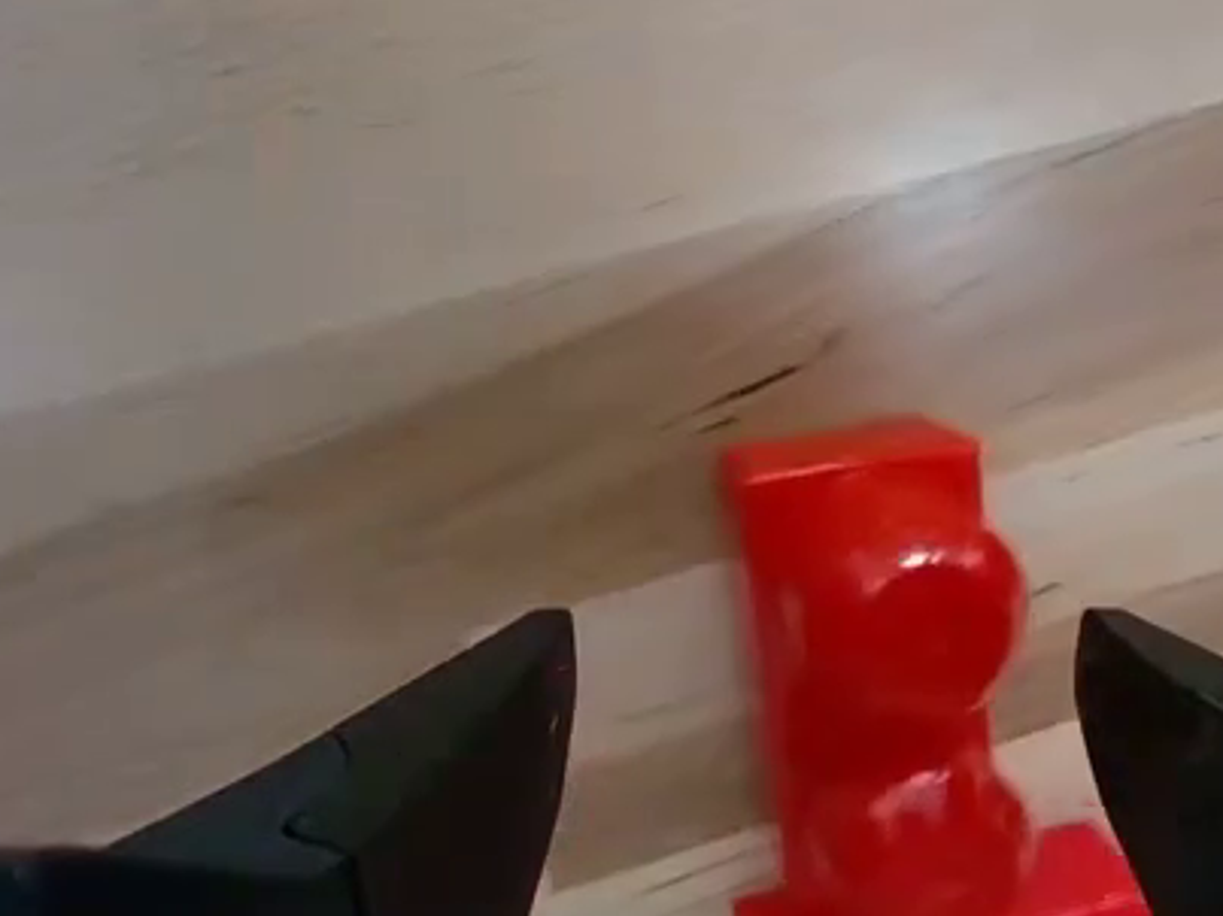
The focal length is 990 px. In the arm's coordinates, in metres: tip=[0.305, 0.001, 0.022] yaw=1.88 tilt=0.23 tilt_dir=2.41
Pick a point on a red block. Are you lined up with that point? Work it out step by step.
Red block: at (896, 726)
Spot straight below the gripper: (823, 638)
Offset right in the picture ≈ 0.009 m
Offset up in the picture ≈ -0.013 m
Picture right, in the arm's axes = (cos(yaw), sin(yaw)) = (cos(1.88), sin(1.88)) = (-0.304, 0.953)
Picture up, in the arm's axes = (-sin(yaw), cos(yaw)) = (-0.953, -0.304)
Move = offset right · picture right + offset up · picture up = 0.009 · (-0.304, 0.953) + (-0.013) · (-0.953, -0.304) = (0.010, 0.013) m
Target = tip + move = (0.305, 0.001) + (0.010, 0.013) = (0.315, 0.014) m
Distance to move = √(0.010² + 0.013²) = 0.016 m
Lined up (within 0.02 m)? 0.016 < 0.02, so yes
